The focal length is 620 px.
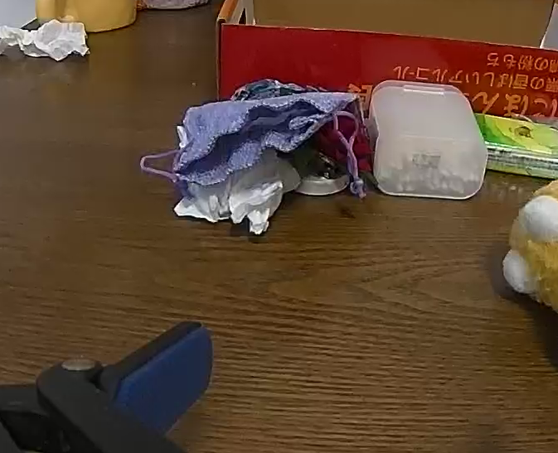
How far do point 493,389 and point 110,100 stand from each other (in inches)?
14.14

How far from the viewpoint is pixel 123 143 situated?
404 mm

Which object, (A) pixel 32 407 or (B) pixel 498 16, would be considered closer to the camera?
(A) pixel 32 407

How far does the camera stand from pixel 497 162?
1.238 ft

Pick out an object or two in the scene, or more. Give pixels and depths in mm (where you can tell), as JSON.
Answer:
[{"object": "purple drawstring pouch", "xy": [256, 138], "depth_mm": 292}, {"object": "red cardboard box", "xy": [414, 68], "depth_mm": 399}, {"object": "green packet", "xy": [526, 146], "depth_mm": 370}, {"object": "clear plastic case", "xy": [426, 138]}]

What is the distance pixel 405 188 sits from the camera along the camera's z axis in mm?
347

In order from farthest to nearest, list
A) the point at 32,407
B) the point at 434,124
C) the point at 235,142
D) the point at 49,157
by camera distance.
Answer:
the point at 49,157 → the point at 434,124 → the point at 235,142 → the point at 32,407

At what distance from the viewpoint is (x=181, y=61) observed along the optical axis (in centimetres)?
54.2

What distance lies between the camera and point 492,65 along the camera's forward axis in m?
0.395

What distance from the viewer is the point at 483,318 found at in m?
0.265

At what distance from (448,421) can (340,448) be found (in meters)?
0.042

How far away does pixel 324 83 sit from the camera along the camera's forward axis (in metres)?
0.408

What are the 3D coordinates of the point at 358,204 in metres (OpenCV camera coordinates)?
(0.044, -0.012, 0.344)

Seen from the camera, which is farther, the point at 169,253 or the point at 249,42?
the point at 249,42

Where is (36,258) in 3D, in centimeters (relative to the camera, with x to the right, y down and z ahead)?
(-12.3, 1.8, 29.6)

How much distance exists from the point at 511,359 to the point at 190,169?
174 millimetres

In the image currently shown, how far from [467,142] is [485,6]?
0.327 meters

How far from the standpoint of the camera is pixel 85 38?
55.3cm
